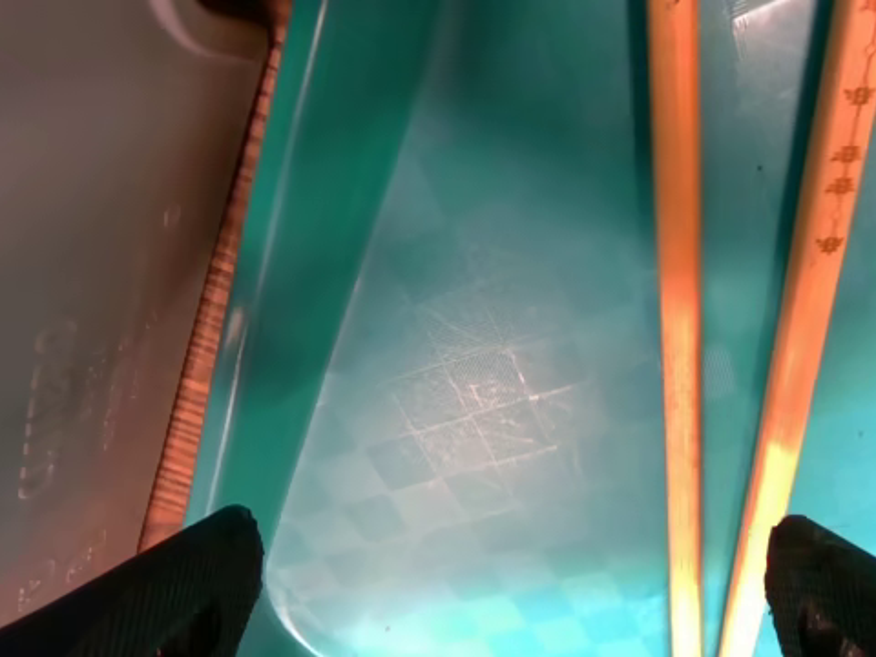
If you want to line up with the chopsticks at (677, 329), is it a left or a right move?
right
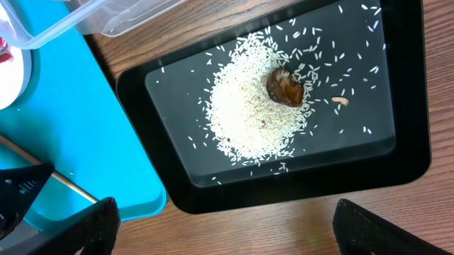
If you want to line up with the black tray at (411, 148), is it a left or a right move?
right
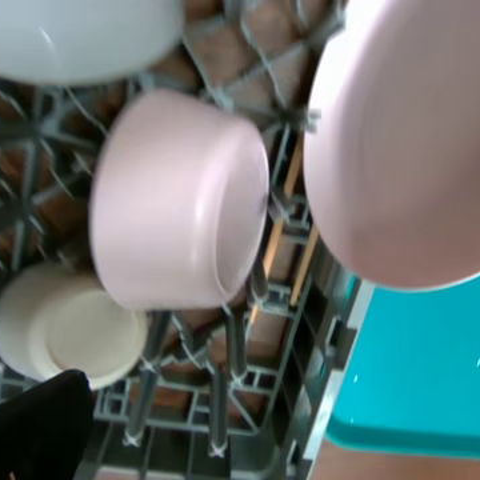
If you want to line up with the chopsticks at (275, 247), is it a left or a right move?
left
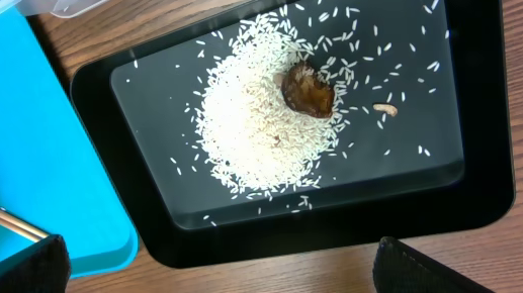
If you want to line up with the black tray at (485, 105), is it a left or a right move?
right
